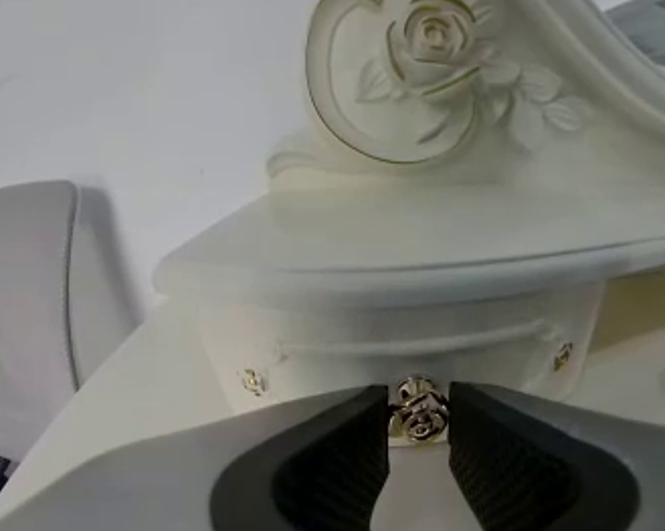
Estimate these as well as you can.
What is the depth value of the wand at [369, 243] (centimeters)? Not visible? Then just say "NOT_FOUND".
NOT_FOUND
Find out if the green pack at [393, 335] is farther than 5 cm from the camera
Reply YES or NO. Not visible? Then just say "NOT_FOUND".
NOT_FOUND
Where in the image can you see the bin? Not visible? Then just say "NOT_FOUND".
NOT_FOUND
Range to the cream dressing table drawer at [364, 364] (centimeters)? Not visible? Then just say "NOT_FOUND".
11.0 cm
